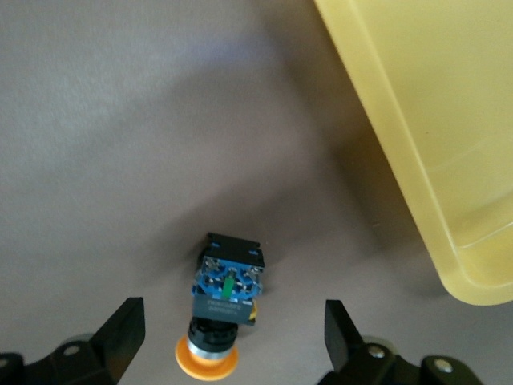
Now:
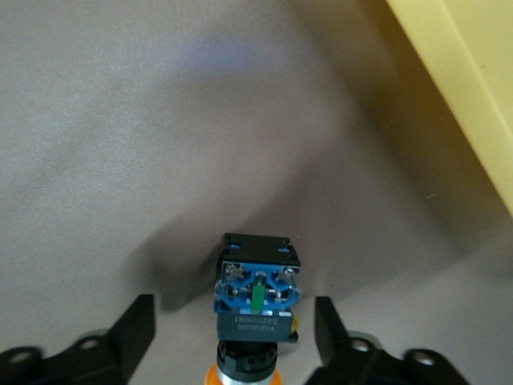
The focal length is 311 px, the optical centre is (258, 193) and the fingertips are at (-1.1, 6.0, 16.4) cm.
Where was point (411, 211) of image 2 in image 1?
[359, 234]
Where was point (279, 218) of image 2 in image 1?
[253, 226]
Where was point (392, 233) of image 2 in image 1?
[341, 249]
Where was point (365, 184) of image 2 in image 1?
[325, 207]
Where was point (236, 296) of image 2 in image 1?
[211, 284]
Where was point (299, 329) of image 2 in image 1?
[257, 316]
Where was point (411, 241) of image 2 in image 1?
[356, 257]
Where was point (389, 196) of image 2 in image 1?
[342, 220]
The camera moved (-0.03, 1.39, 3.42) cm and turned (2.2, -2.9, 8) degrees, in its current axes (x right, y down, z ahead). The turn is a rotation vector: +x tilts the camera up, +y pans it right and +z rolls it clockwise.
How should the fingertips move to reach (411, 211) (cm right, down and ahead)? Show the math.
In image 1: (359, 234)
Lens distortion: small
Corrected for the turn = (359, 234) rotated by (-2.2, 2.9, -8) degrees = (383, 231)
Disparity in x = 383 - 411 = -28 px
Pixels from centre = 383 - 258 = 125 px
Depth = (focal length · move right - pixels from centre · move ahead) / disparity = (311 · (-0.03) - 125 · 3.42) / (-28) = (-9.33 - 427.5) / (-28) = -436.83 / (-28) = 15.6 cm
Right of the camera = (x - centre x) · depth / focal length = (411 - 258) · 15.6 / 311 = 7.7 cm
Down from the camera = (y - centre y) · depth / focal length = (211 - 193) · 15.6 / 311 = 0.9 cm
From the fingertips = (right, down, depth) - fingertips = (7.7, 0.9, 15.6) - (-1.1, 6.0, 16.4) = (8.8, -5.1, -0.8) cm
Between the fingers? no
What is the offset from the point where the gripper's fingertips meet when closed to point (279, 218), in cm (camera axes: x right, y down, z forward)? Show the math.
In image 1: (253, 226)
Lens distortion: small
Corrected for the turn = (253, 226) rotated by (-2.2, 2.9, -8) degrees = (274, 237)
Disparity in y = 237 - 218 = 19 px
Pixels from centre = 237 - 193 = 44 px
Depth = (focal length · move down - pixels from centre · move ahead) / disparity = (311 · 1.39 - 44 · 3.42) / 19 = (432.29 - 150.48) / 19 = 281.81 / 19 = 14.8 cm
Right of the camera = (x - centre x) · depth / focal length = (279 - 258) · 14.8 / 311 = 1.0 cm
Down from the camera = (y - centre y) · depth / focal length = (218 - 193) · 14.8 / 311 = 1.2 cm
From the fingertips = (right, down, depth) - fingertips = (1.0, 1.2, 14.8) - (-1.1, 6.0, 16.4) = (2.1, -4.8, -1.6) cm
Between the fingers? no
